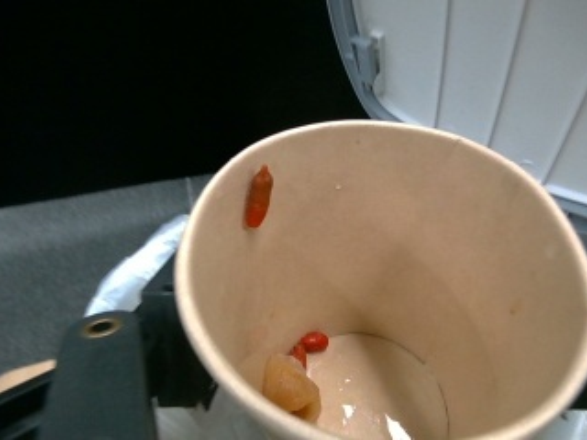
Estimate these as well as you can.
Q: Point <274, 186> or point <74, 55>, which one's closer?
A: Point <274, 186>
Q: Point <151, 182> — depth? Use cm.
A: 144.0 centimetres
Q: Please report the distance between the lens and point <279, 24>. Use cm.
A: 113.1 centimetres
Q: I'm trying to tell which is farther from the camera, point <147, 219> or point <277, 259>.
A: Point <147, 219>
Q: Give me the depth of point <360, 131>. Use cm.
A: 10.1 centimetres
